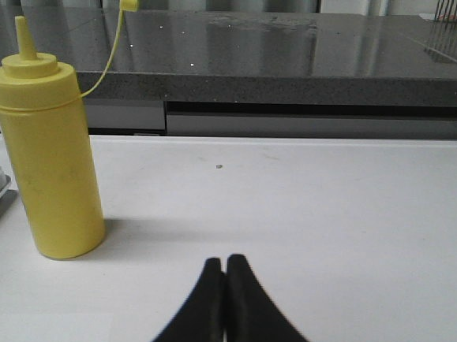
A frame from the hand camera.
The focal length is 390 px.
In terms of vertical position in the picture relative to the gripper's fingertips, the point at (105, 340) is further down.
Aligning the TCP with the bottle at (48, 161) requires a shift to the left.
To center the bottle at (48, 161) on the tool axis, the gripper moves 13.8 centimetres to the left and 2.0 centimetres down.
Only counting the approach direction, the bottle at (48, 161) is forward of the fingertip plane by 18.3 centimetres.
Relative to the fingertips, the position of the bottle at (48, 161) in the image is higher.
